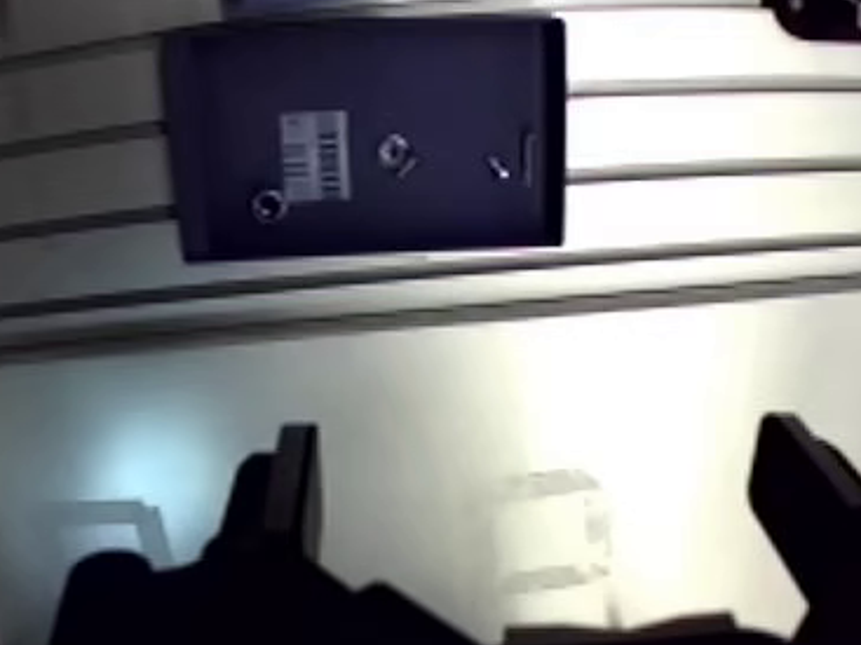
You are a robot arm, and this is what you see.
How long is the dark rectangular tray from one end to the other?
0.211 m, roughly.
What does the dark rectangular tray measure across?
It measures about 0.129 m.
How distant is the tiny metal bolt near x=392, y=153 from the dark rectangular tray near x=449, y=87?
About 0.048 m.
